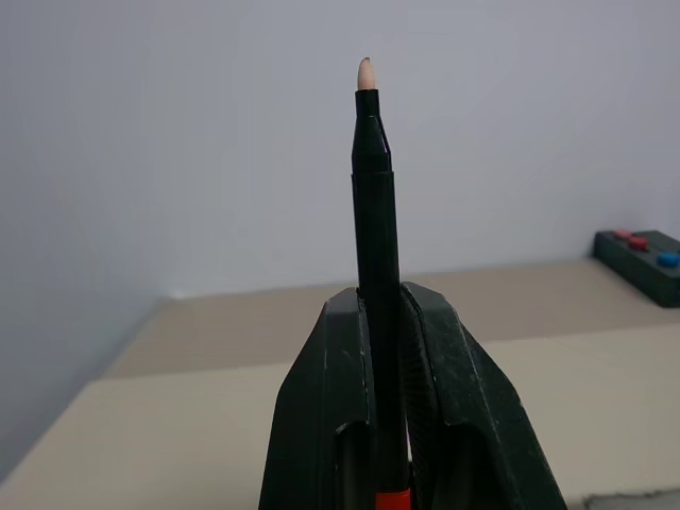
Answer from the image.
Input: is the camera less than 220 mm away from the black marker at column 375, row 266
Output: Yes
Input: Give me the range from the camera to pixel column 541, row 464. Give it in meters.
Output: Approx. 0.056 m
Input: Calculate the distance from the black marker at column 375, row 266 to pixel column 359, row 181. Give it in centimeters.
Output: Approx. 2.0 cm
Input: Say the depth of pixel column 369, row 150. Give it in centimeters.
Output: Approx. 9.3 cm
